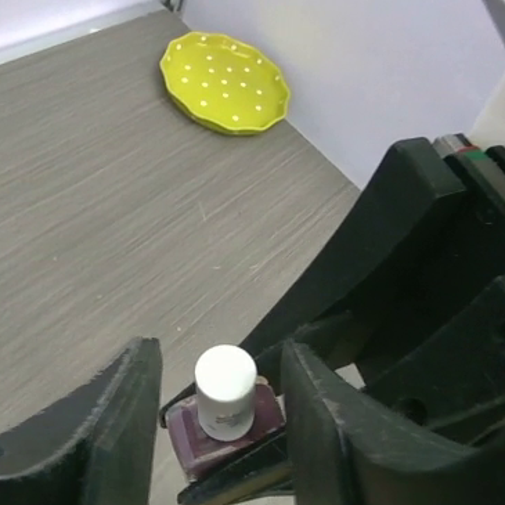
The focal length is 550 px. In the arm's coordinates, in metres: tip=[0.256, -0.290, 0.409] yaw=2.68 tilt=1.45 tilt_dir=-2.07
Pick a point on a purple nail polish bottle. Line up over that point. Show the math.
Purple nail polish bottle: pixel (233, 410)
Spot straight below the gripper: (193, 387)
Offset right in the picture: about 0.004 m
Offset up in the picture: about -0.016 m
Picture right, in the arm's axes = (cos(yaw), sin(yaw)) = (cos(2.68), sin(2.68)) = (-0.895, 0.445)
Picture up, in the arm's axes = (-sin(yaw), cos(yaw)) = (-0.445, -0.895)
Move = offset right * picture right + offset up * picture up = 0.004 * (-0.895, 0.445) + (-0.016) * (-0.445, -0.895) = (0.004, 0.016) m
Goal = tip + move = (0.256, -0.290) + (0.004, 0.016) = (0.260, -0.274) m
Length of the move = sqrt(0.004^2 + 0.016^2) = 0.016 m
Already lined up (within 0.02 m)? 0.016 < 0.02, so yes
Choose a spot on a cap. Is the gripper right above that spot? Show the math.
Cap: pixel (226, 368)
Spot straight below the gripper: (193, 387)
Offset right in the picture: about -0.001 m
Offset up in the picture: about -0.008 m (as if seen from straight overhead; perspective puts the point's pixel above the landing spot)
Picture right, in the arm's axes = (cos(yaw), sin(yaw)) = (cos(2.68), sin(2.68)) = (-0.895, 0.445)
Picture up, in the arm's axes = (-sin(yaw), cos(yaw)) = (-0.445, -0.895)
Move = offset right * picture right + offset up * picture up = -0.001 * (-0.895, 0.445) + (-0.008) * (-0.445, -0.895) = (0.004, 0.007) m
Goal = tip + move = (0.256, -0.290) + (0.004, 0.007) = (0.260, -0.283) m
Length of the move = sqrt(0.004^2 + 0.007^2) = 0.008 m
Lined up (within 0.02 m)? 0.008 < 0.02, so yes
